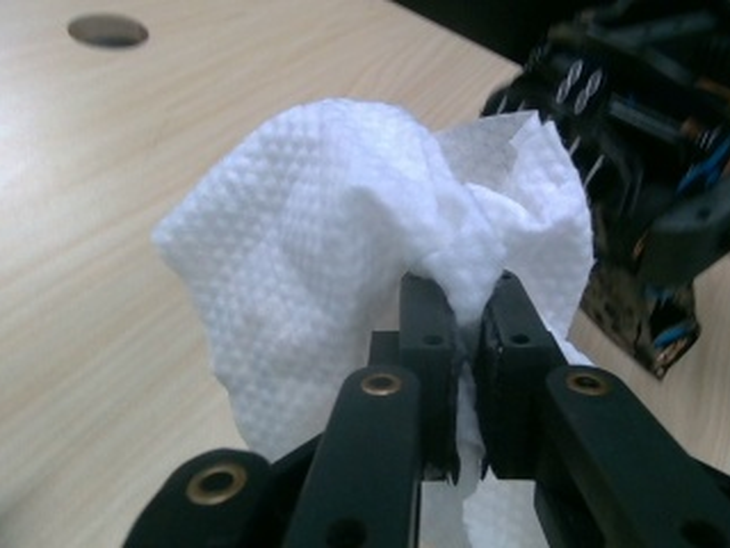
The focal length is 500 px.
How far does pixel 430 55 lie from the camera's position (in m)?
0.439

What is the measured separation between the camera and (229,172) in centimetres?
10.4

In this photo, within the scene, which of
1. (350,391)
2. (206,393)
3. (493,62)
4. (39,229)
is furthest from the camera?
(493,62)

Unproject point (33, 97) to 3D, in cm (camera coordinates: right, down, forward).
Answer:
(-19.2, -10.3, 30.4)

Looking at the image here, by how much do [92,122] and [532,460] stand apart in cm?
31.2

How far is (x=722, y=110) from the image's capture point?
10.1 centimetres

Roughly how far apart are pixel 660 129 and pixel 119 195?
252mm

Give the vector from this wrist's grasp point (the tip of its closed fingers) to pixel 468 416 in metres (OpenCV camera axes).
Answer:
(-0.002, 0.017, -0.028)

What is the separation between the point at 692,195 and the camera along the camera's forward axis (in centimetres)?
11.0

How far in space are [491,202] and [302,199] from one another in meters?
0.037

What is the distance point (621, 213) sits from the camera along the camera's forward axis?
0.115m

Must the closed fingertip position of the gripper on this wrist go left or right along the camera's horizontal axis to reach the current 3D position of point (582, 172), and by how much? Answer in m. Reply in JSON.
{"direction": "right", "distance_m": 0.037}

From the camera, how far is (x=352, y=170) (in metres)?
0.091

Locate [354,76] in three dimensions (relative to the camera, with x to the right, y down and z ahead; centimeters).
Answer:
(-0.7, -15.5, 39.0)

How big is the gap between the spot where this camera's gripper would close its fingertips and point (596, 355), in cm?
18.2

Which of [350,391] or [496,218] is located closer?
[350,391]

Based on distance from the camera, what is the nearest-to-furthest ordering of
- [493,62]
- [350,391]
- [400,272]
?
[350,391]
[400,272]
[493,62]

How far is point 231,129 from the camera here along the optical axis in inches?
12.56

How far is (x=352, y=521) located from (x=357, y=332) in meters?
0.055

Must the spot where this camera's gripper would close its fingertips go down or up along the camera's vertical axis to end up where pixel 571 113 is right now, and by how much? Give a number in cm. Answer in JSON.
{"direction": "up", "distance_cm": 4.9}

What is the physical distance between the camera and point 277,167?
10.0 cm

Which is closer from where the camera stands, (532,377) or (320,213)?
(532,377)

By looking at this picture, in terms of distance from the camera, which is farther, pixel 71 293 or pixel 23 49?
pixel 23 49

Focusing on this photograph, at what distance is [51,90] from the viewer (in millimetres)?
311

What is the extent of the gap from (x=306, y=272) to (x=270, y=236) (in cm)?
1.1

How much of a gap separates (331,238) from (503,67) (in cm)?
42.8

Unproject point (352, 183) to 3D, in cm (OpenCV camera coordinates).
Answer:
(-0.2, -1.6, 9.1)
